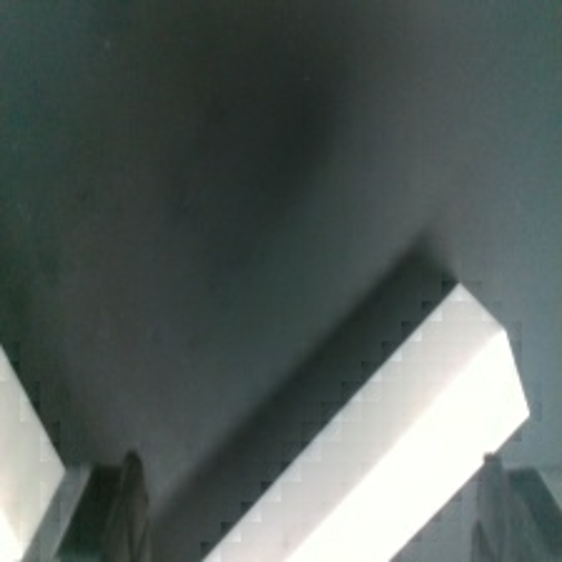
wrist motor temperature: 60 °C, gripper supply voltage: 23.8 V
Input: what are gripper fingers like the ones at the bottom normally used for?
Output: they're used for grabbing and holding things.
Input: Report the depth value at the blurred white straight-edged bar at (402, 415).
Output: ~133 millimetres
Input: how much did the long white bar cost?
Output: can't tell from a photo
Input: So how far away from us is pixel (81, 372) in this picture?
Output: ~143 millimetres
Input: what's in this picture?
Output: a close-up of a dark grey surface with a long white bar on it, another white piece at the left edge, and gripper fingertips in the bottom corners.
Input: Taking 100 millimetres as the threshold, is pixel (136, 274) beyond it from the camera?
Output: Yes
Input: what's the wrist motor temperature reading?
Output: the wrist motor is at 60 °C.
